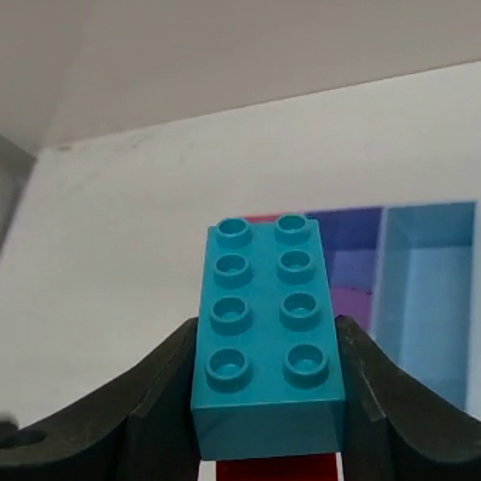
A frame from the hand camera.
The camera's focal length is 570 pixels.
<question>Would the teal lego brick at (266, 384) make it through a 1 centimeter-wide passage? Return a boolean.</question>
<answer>False</answer>
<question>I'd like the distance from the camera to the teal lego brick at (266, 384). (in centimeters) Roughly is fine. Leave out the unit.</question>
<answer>12</answer>
